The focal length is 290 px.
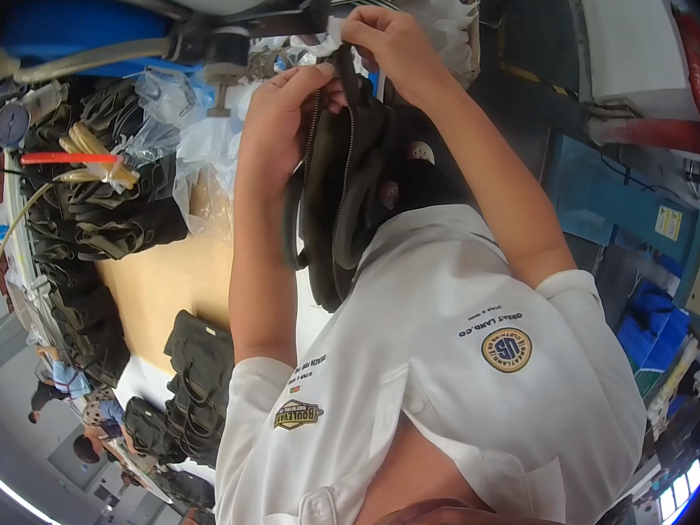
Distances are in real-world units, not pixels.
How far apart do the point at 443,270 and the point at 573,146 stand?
1.21m

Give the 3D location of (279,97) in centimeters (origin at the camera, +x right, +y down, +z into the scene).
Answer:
(-5.7, -13.7, 20.3)

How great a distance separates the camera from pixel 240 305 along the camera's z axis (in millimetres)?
308

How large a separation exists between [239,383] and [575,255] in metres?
1.49

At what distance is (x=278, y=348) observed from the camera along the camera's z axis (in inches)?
12.93

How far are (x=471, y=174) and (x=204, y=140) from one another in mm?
378

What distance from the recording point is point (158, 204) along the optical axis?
48.3cm

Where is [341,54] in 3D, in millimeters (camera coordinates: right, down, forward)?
(-4, -187, 205)

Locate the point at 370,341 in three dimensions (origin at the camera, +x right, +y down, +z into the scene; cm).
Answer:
(2.0, 7.4, 26.1)

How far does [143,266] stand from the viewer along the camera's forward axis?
2.084 feet

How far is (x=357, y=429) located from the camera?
0.19 metres

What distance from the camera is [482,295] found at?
0.871 feet

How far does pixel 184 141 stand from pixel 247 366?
13.20 inches

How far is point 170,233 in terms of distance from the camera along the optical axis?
0.52m

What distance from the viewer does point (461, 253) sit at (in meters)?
0.34

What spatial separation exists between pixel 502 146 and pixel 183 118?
41.5 centimetres

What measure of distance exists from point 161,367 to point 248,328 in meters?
0.78

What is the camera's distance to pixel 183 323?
0.63 meters
